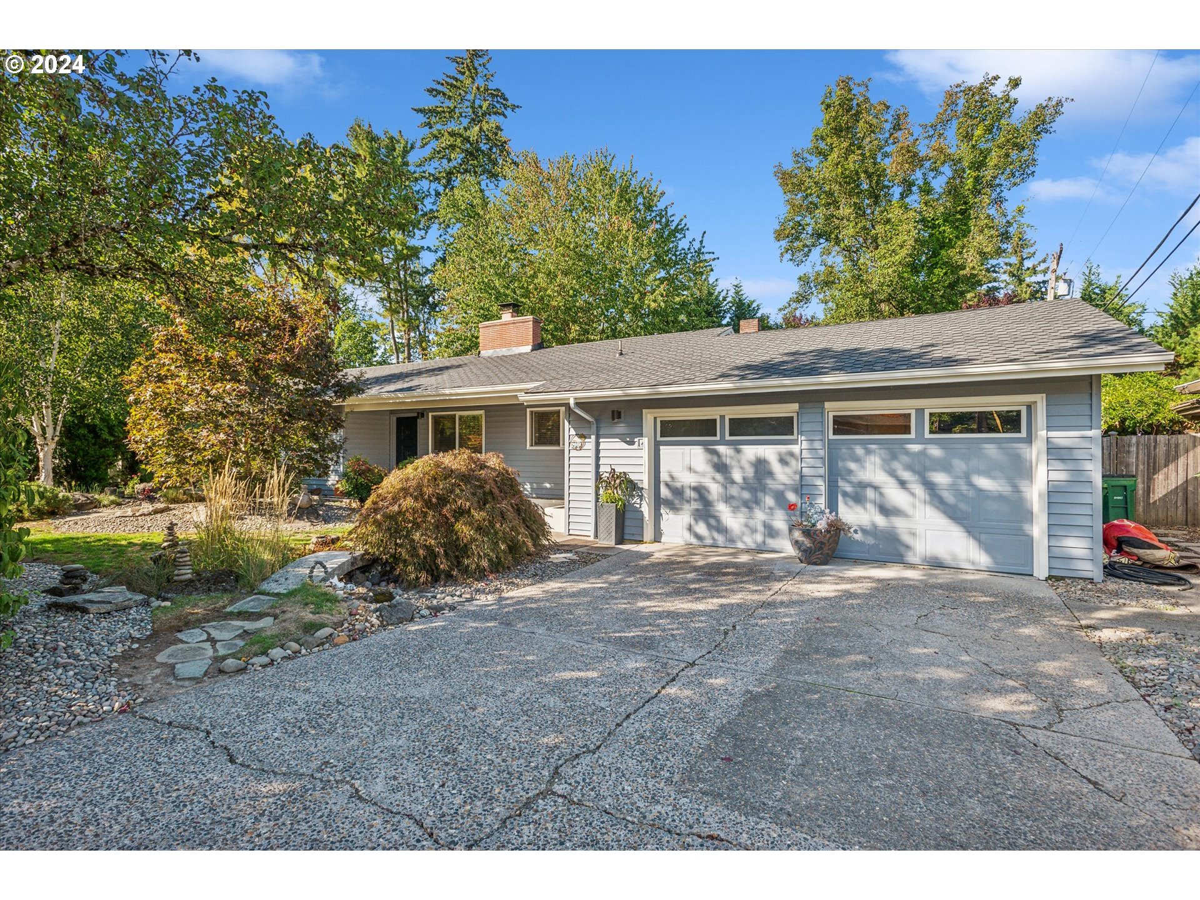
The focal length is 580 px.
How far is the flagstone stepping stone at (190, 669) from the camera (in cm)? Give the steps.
Edges: (174, 667), (210, 664)
True size ≈ 24.4 cm
Apparent size = √((210 − 174)² + (667 − 664)²) = 36 px
Depth = focal length × true size / apparent size = 580 × 24.4 / 36 = 393.1 cm
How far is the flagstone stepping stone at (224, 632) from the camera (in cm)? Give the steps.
Edges: (200, 627), (243, 625)
True size ≈ 33.8 cm
Apparent size = √((243 − 200)² + (627 − 625)²) = 43 px
Depth = focal length × true size / apparent size = 580 × 33.8 / 43 = 455.9 cm
